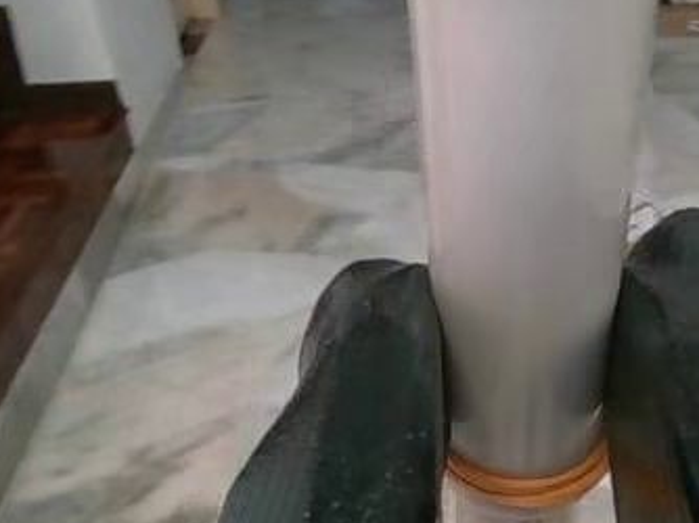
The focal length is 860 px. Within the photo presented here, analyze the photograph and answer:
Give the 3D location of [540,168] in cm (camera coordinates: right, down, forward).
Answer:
(1.7, -0.8, 7.4)

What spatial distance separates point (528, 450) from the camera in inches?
3.71

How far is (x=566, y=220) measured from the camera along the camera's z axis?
0.254ft

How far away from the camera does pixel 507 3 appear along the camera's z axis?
0.066m

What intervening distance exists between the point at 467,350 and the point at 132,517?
114.4 cm

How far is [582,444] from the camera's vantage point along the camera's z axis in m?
0.097

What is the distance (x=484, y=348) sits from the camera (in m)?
0.086

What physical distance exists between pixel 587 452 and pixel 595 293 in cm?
2.4

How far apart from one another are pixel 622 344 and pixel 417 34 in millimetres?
38

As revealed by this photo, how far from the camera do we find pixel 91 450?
1.261m

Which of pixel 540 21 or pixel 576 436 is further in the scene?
pixel 576 436

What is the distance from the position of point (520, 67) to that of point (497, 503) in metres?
0.055

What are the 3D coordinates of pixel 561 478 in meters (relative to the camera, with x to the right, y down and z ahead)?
(0.025, 0.026, 0.099)

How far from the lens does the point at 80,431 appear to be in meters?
1.297

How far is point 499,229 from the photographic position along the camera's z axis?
0.078 metres
